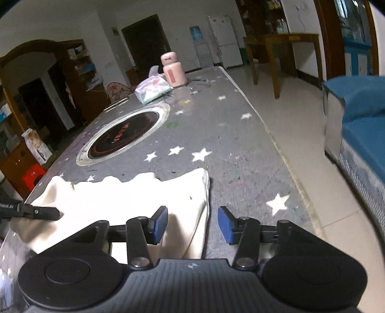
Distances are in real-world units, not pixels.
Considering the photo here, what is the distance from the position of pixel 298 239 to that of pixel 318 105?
2.036 metres

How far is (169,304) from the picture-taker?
0.037m

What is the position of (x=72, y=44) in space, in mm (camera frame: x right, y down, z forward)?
(-2533, -2582, 2461)

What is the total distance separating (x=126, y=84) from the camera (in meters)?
3.616

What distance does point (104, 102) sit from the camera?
3.528 metres

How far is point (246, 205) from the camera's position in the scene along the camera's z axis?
0.171 m

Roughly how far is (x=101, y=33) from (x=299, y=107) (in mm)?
4152

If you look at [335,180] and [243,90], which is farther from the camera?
[243,90]

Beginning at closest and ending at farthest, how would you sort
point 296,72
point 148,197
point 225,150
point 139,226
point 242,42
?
point 139,226 < point 148,197 < point 225,150 < point 296,72 < point 242,42

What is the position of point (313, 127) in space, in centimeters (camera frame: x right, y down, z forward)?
(104.5, -34.1, 125.7)

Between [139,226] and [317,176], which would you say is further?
[317,176]

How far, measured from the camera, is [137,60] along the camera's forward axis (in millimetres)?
3975

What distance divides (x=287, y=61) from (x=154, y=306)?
3275 mm

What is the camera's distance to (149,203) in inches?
6.91

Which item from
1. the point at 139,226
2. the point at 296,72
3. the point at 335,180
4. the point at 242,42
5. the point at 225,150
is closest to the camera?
the point at 139,226

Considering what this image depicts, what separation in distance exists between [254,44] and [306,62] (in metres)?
0.845

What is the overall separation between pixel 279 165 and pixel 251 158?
0.040 m

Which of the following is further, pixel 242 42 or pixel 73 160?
pixel 242 42

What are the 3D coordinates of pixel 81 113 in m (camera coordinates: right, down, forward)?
(-2.429, -1.162, 3.254)

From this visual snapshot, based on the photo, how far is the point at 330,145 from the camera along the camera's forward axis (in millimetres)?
858

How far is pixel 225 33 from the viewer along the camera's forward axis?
3.241 meters

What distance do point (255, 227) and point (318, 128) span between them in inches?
62.42

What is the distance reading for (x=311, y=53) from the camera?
5.202ft
